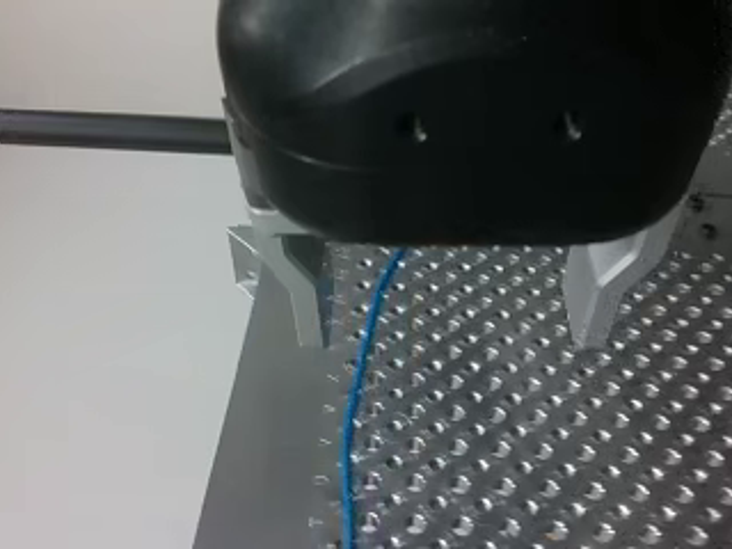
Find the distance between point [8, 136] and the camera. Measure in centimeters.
59.6 centimeters, roughly.
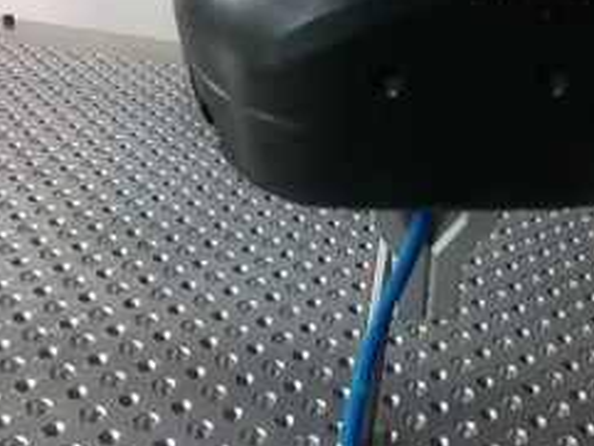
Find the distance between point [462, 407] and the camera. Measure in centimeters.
29.8 centimeters, roughly.
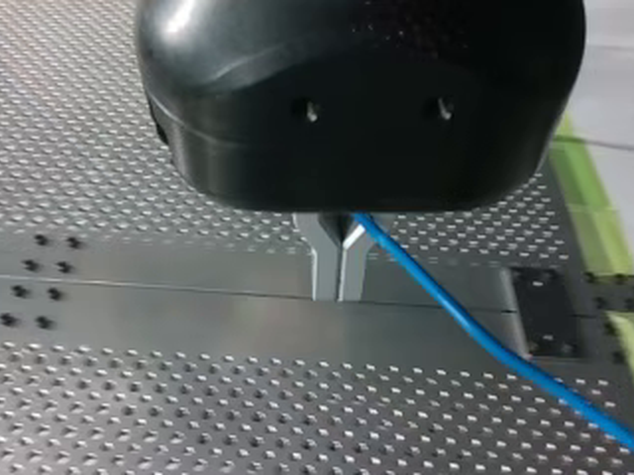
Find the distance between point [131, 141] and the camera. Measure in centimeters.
66.6 centimeters, roughly.
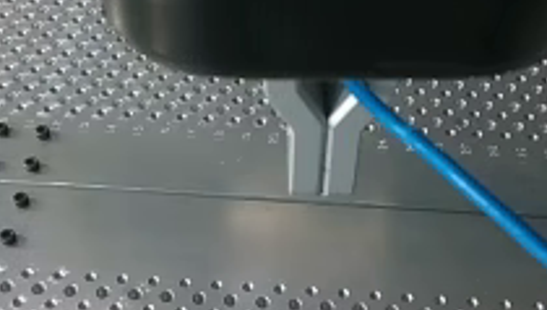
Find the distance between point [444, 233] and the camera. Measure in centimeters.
52.8 centimeters, roughly.
